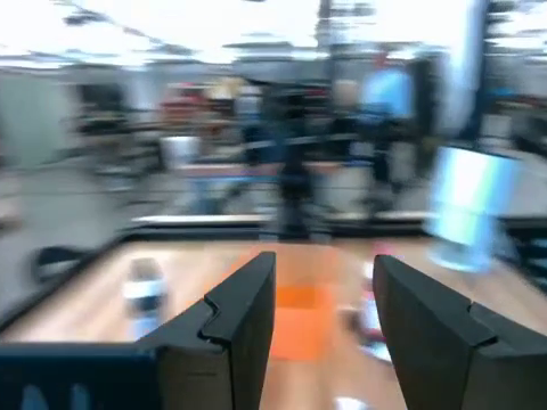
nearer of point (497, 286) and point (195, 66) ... point (497, 286)
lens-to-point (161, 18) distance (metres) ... 4.5
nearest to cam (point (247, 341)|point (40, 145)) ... point (247, 341)
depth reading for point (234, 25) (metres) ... 4.5
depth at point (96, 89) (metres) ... 4.7
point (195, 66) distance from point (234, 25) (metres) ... 0.7
